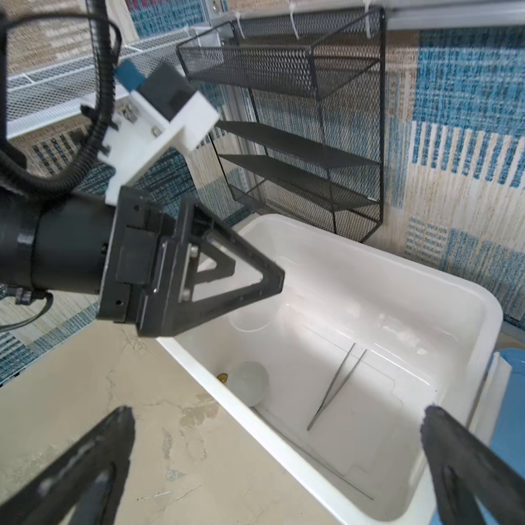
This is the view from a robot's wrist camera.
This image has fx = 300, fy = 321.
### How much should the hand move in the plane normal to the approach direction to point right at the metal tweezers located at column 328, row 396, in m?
right by 0.073 m and down by 0.261 m

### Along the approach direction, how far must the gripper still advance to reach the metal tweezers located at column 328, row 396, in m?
0.228 m

